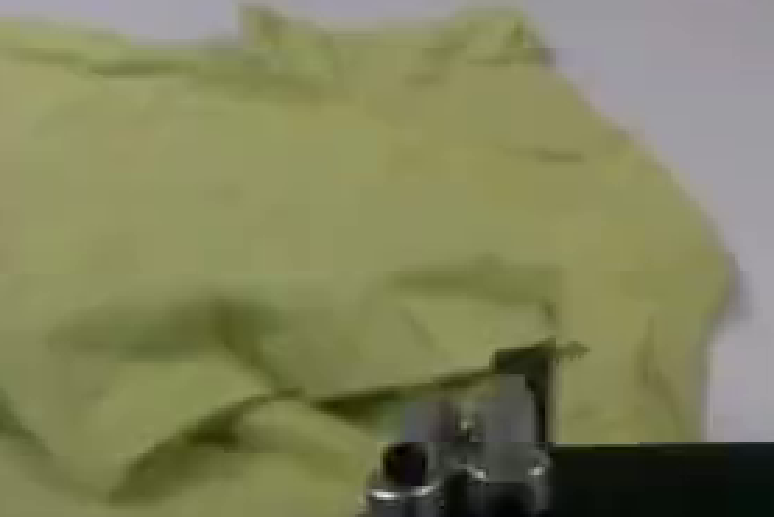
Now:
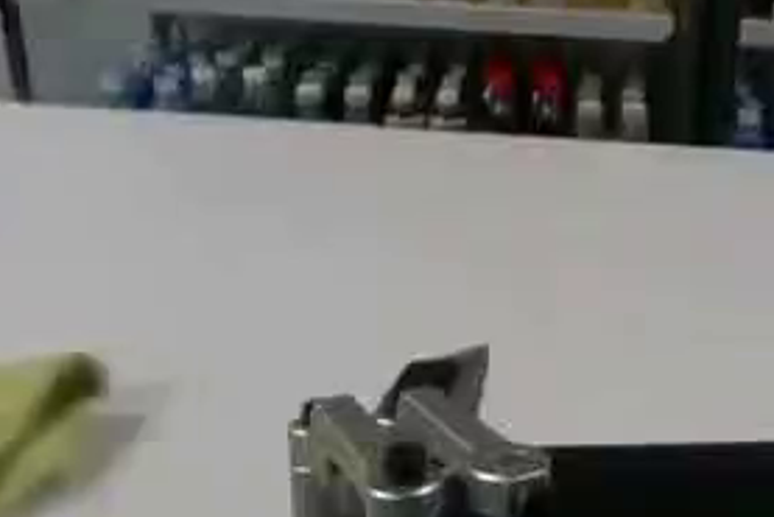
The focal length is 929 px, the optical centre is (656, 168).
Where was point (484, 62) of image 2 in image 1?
out of view
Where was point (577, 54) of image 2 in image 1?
out of view
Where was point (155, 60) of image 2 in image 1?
out of view
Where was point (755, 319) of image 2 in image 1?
out of view
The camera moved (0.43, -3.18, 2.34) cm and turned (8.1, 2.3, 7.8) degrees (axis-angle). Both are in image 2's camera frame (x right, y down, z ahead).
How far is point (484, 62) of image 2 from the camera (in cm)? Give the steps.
In image 1: out of view, so can't triangulate
Estimated depth: about 155.3 cm
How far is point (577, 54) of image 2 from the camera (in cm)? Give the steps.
In image 1: out of view, so can't triangulate
Estimated depth: about 159.6 cm
